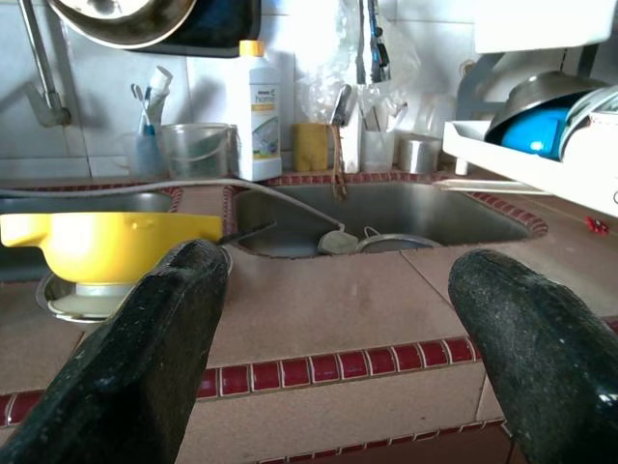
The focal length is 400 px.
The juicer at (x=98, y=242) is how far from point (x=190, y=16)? approx. 50.1 cm
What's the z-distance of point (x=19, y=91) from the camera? approx. 64.7 cm
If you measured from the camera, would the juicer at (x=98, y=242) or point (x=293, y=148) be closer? the juicer at (x=98, y=242)
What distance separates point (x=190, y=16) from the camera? approx. 61.4 cm
